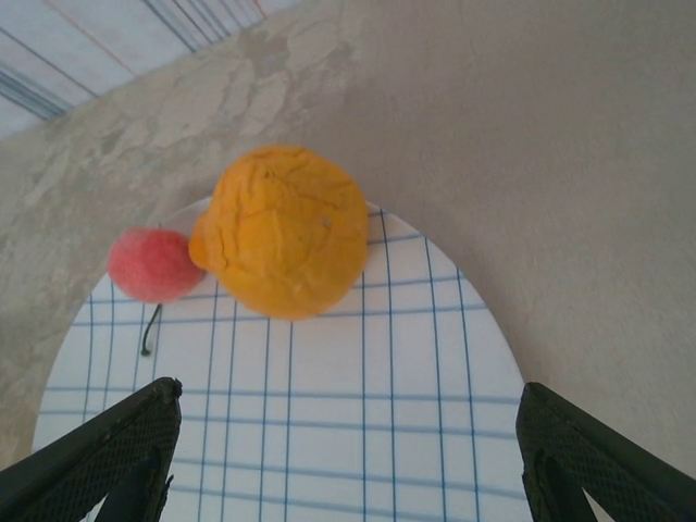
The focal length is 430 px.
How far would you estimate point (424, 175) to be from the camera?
202 millimetres

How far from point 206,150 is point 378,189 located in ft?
0.376

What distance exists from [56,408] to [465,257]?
0.232 m

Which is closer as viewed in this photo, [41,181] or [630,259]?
[630,259]

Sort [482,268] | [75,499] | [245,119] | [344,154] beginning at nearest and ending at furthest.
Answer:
[75,499] → [482,268] → [344,154] → [245,119]

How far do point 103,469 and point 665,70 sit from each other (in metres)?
0.231

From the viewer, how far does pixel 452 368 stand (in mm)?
170

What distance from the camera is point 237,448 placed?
19.7 centimetres

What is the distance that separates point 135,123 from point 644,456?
1.025 feet

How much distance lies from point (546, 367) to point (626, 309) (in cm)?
3.7

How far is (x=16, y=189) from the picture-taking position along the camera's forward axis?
1.028ft

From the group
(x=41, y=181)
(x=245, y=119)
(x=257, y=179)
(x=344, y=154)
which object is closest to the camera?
(x=257, y=179)

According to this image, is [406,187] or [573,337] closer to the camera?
[573,337]

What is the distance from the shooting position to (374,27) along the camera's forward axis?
0.766ft

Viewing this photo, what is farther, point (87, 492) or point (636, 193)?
point (636, 193)

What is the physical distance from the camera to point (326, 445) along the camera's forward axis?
0.183 m

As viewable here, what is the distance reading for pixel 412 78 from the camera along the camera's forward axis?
0.217 m

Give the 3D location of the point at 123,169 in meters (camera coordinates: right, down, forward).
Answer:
(-0.145, -0.058, 0.278)

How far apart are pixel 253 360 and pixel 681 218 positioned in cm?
18.8

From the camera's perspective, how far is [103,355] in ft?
0.778

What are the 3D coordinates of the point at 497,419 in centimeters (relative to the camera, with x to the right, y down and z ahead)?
(5.7, 6.0, 15.8)

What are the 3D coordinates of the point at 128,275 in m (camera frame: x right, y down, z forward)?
(-0.100, 0.008, 0.196)

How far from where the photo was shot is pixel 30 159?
0.317m
